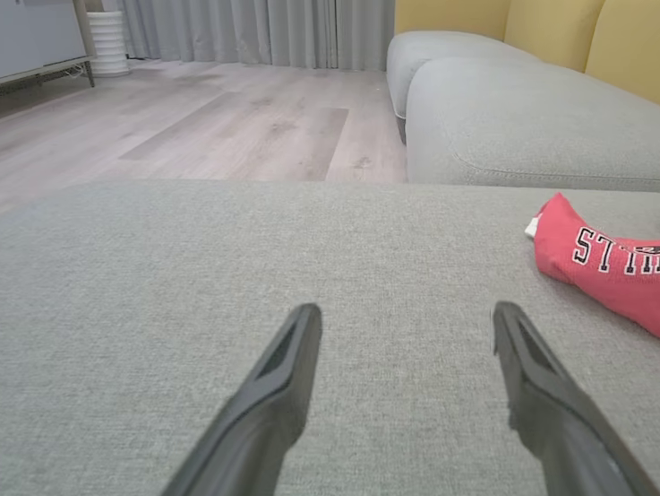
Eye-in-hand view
<question>As seen in the photo, which lies farther from the camera: the surface at 136,474 or the surface at 391,26? Format: JSON</question>
<answer>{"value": "surface at 391,26"}</answer>
<question>As seen in the photo, which lies farther from the camera: the surface at 398,456 or the surface at 43,68? Format: JSON</question>
<answer>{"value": "surface at 43,68"}</answer>
<question>As seen in the photo, which lies farther from the camera: the surface at 535,208 or the surface at 568,332? Format: JSON</question>
<answer>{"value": "surface at 535,208"}</answer>
<question>distance camera the surface at 510,454
Give it in cm. Format: JSON</question>
<answer>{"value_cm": 15.6}</answer>
<question>Measure how far the surface at 391,26 and the surface at 398,456 are from each other. Give it in cm. Format: JSON</question>
<answer>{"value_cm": 368.3}</answer>
